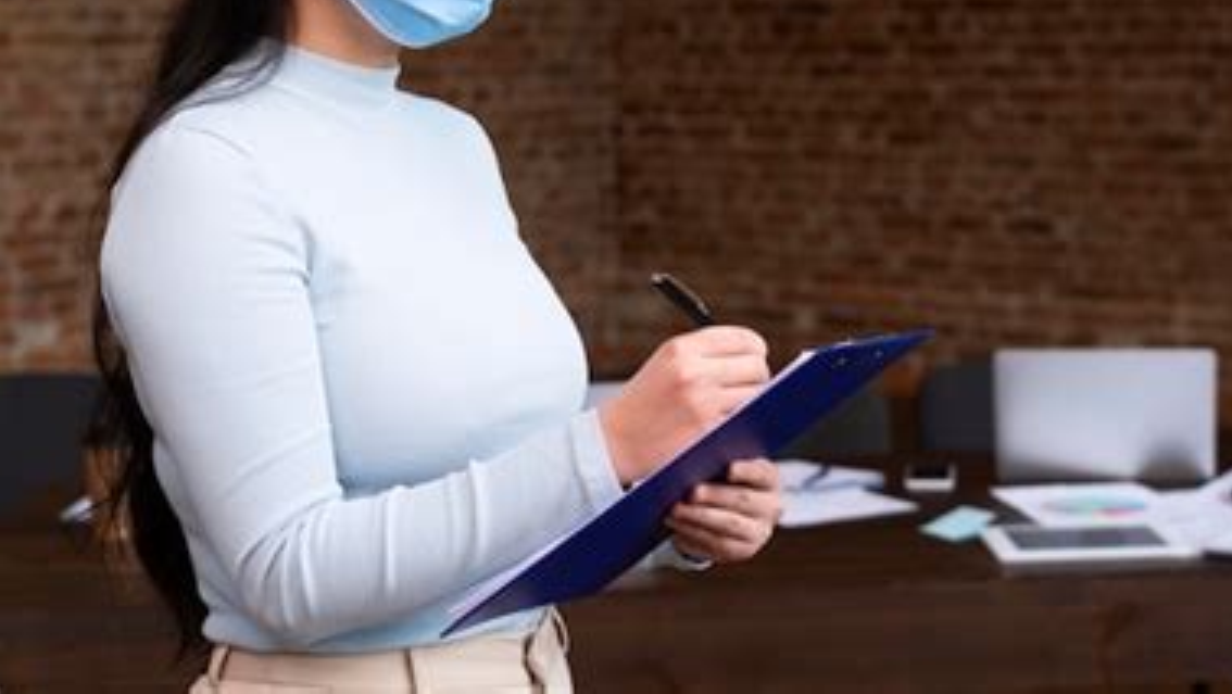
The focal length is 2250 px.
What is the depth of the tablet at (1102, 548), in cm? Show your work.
Endpoints: (983, 544), (1190, 545)
Actual span ~ 30.3 cm
Apparent span = sqrt((1190 - 983)**2 + (545 - 544)**2) = 207 px
Distance = focal length * actual span / apparent span = 2250 * 30.3 / 207 = 329.3 cm
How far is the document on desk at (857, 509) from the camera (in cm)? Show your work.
Endpoints: (778, 520), (918, 507)
Actual span ~ 22.4 cm
Apparent span = sqrt((918 - 778)**2 + (520 - 507)**2) = 141 px
Distance = focal length * actual span / apparent span = 2250 * 22.4 / 141 = 357.4 cm
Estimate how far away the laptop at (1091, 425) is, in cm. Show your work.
Endpoints: (993, 417), (1218, 417)
Actual span ~ 36.6 cm
Apparent span = 1218 - 993 = 225 px
Distance = focal length * actual span / apparent span = 2250 * 36.6 / 225 = 366.0 cm
